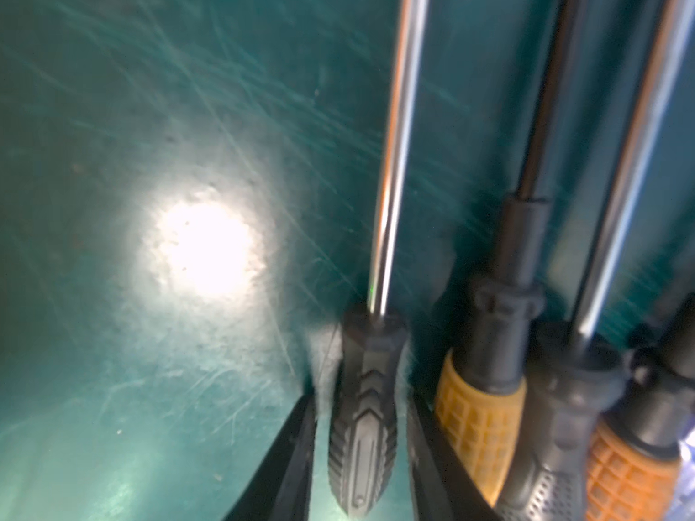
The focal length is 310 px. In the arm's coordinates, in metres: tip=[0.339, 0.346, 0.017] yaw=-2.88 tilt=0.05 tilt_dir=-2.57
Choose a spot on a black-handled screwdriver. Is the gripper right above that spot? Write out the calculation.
Black-handled screwdriver: pixel (365, 388)
Going straight down, the gripper lands at: (354, 427)
Gap right in the picture ≈ 0.002 m
Gap up in the picture ≈ 0.026 m
Picture right, in the arm's axes = (cos(yaw), sin(yaw)) = (cos(-2.88), sin(-2.88)) = (-0.966, -0.259)
Picture up, in the arm's axes = (-sin(yaw), cos(yaw)) = (0.259, -0.966)
Move = gap right × picture right + gap up × picture up = 0.002 × (-0.966, -0.259) + 0.026 × (0.259, -0.966) = (0.005, -0.026) m
Target = tip + move = (0.339, 0.346) + (0.005, -0.026) = (0.344, 0.320) m
Distance to move = √(0.005² + (-0.026)²) = 0.026 m
Lined up (within 0.02 m)? 0.026 ≥ 0.02, so no
